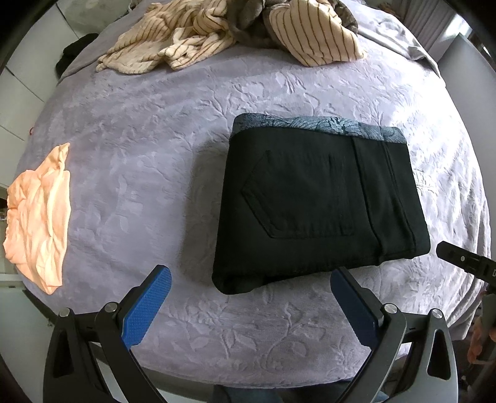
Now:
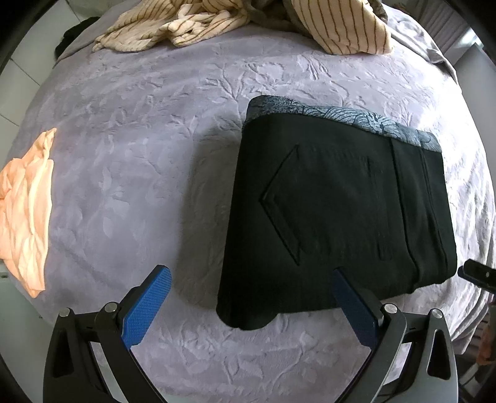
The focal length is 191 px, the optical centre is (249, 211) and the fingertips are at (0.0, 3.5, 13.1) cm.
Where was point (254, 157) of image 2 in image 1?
[236, 162]
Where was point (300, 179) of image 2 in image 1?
[270, 177]
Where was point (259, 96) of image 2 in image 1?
[242, 114]
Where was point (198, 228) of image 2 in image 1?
[198, 220]
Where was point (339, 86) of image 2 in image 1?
[312, 96]
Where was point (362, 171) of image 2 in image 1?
[324, 167]
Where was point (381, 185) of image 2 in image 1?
[343, 176]
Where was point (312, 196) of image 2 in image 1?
[280, 188]
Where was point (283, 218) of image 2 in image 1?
[259, 204]
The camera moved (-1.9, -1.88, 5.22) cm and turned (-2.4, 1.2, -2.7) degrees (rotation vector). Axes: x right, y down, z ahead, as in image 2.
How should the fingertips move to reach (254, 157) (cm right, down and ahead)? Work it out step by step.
In image 1: (236, 162)
Lens distortion: small
Without the rotation = (236, 162) rotated by (2.4, -1.2, 2.7) degrees = (234, 153)
Disparity in x = 234 − 254 = -20 px
Pixels from centre = 234 − 249 = -15 px
Depth = (focal length × move right − pixels from centre × move ahead) / disparity = (191 × (-1.9) − (-15) × 5.22) / (-20) = (-362.9 − (-78.3)) / (-20) = -284.6 / (-20) = 14.2 cm
Right of the camera = (x − centre x) × depth / focal length = (254 − 249) × 14.2 / 191 = 0.4 cm
Down from the camera = (y − centre y) × depth / focal length = (157 − 211) × 14.2 / 191 = -4.0 cm
From the fingertips = (right, down, depth) − fingertips = (0.4, -4.0, 14.2) − (0.0, 3.5, 13.1) = (0.4, -7.5, 1.1) cm
Is that point where the fingertips would close? no
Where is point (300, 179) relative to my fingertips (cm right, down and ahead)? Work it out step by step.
In image 1: (270, 177)
Lens distortion: small
Without the rotation = (270, 177) rotated by (2.4, -1.2, 2.7) degrees = (268, 170)
Disparity in x = 268 − 300 = -32 px
Pixels from centre = 268 − 249 = 19 px
Depth = (focal length × move right − pixels from centre × move ahead) / disparity = (191 × (-1.9) − 19 × 5.22) / (-32) = (-362.9 − 99.18) / (-32) = -462.08 / (-32) = 14.4 cm
Right of the camera ≈ 4.0 cm
Down from the camera ≈ -2.4 cm
From the fingertips = (right, down, depth) − fingertips = (4.0, -2.4, 14.4) − (0.0, 3.5, 13.1) = (4.0, -5.9, 1.3) cm
Is that point where the fingertips would close? no
